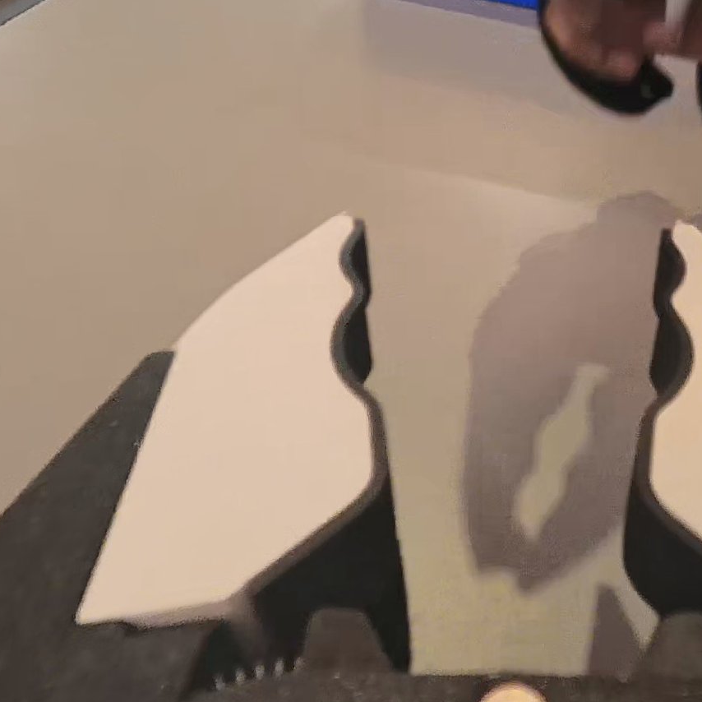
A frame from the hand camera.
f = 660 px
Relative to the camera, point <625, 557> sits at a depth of 3.1 inches.
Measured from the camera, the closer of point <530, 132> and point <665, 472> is point <665, 472>.
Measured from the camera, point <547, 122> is 13.9 inches away.
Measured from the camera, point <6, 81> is 16.0 inches away.
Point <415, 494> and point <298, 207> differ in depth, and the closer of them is point <415, 494>.
